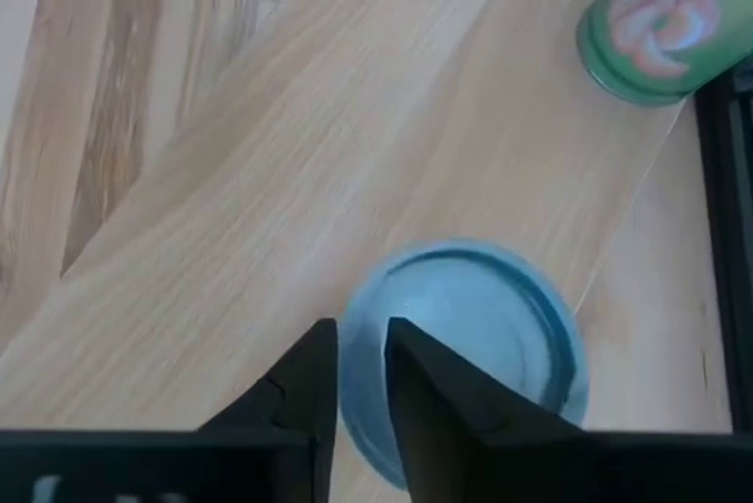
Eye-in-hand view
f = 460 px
lateral correction for the blue-topped can @ x=483, y=337	Right
hand lateral shift for the green can @ x=646, y=40	13.6 centimeters to the right
remaining fingertip advance to the green can @ x=646, y=40	13.1 centimeters
